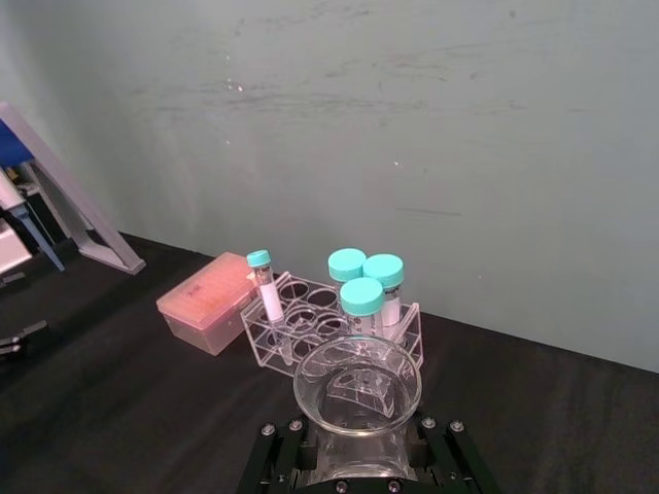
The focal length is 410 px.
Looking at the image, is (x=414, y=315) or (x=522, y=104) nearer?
(x=414, y=315)

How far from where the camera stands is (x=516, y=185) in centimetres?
60.1

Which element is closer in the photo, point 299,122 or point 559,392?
point 559,392

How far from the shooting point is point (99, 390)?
1.446 feet

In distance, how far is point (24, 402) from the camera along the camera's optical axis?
44.5 cm

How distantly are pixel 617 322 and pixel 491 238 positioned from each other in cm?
23.0

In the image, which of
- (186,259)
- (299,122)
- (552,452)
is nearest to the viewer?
(552,452)

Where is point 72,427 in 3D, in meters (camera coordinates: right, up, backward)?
(-0.259, -0.182, -0.406)

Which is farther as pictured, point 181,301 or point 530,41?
point 530,41

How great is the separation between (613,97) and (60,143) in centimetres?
150.5

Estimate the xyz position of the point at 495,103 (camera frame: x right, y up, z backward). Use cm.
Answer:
(23.0, 20.0, -55.6)

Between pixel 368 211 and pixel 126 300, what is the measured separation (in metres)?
0.441

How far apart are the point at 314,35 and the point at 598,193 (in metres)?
0.482

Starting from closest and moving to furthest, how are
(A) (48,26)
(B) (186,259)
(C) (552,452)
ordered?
1. (C) (552,452)
2. (B) (186,259)
3. (A) (48,26)

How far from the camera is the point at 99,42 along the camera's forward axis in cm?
94.6

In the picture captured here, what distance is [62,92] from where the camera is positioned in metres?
1.154

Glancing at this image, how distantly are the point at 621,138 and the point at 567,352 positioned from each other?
30.0cm

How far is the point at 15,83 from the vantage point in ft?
4.179

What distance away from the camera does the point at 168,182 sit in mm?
1104

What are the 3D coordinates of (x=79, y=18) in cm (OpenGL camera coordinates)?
(-58.0, 53.6, -93.6)

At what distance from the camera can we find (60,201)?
2.155 feet

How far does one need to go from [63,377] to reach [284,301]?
0.288m

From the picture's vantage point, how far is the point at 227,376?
1.405 feet
